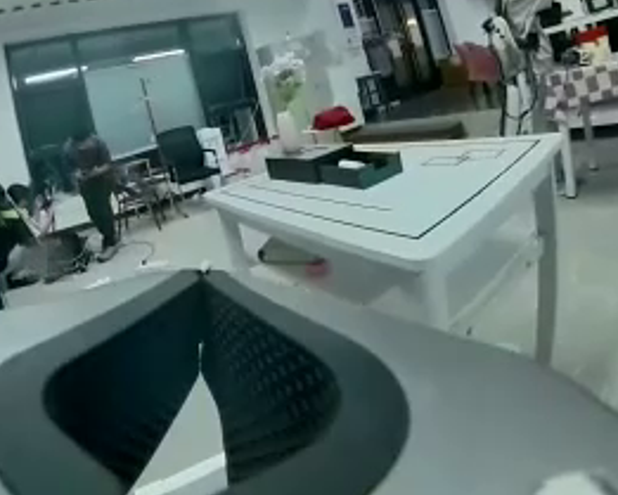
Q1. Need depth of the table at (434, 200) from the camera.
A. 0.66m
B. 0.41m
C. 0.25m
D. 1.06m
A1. A. 0.66m

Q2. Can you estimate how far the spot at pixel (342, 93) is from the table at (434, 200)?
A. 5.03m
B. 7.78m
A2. A. 5.03m

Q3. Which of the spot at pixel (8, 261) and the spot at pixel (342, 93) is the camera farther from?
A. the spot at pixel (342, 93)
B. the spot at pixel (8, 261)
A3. A. the spot at pixel (342, 93)

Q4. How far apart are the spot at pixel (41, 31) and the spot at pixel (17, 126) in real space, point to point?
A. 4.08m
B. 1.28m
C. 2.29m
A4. B. 1.28m

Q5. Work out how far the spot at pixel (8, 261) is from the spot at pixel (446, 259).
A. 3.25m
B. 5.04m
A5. A. 3.25m

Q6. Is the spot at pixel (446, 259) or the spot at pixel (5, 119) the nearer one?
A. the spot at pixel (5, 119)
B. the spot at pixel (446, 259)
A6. B. the spot at pixel (446, 259)

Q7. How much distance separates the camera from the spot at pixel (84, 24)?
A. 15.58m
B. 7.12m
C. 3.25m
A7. C. 3.25m

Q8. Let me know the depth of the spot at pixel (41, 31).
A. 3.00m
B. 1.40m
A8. A. 3.00m

